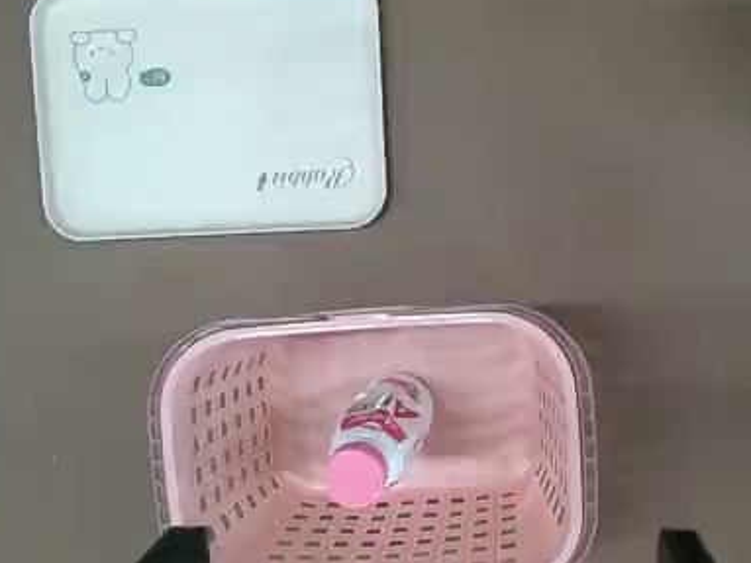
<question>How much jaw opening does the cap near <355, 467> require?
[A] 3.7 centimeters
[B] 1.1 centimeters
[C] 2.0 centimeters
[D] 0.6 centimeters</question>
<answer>A</answer>
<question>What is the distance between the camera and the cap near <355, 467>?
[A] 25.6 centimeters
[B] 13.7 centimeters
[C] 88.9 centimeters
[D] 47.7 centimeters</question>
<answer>D</answer>
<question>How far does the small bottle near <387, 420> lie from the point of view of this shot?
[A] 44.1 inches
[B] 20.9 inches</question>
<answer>B</answer>
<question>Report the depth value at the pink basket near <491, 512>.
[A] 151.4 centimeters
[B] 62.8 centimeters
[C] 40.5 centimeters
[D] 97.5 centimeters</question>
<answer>B</answer>
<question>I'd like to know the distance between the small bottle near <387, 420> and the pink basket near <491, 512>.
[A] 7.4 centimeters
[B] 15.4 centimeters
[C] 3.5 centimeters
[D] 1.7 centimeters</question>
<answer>B</answer>
